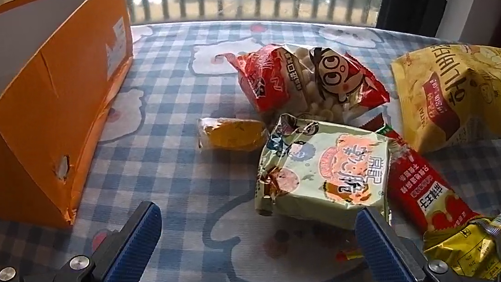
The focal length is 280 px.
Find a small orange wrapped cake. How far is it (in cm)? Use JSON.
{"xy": [231, 134], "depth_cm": 22.1}
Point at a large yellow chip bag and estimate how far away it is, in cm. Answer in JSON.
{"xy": [465, 94], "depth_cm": 20.6}
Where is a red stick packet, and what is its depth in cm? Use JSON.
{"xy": [424, 176], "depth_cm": 20.2}
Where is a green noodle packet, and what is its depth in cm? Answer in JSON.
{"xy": [324, 171], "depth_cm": 17.8}
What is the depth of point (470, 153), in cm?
23.4
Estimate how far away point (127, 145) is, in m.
0.228
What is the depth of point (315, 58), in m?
0.246
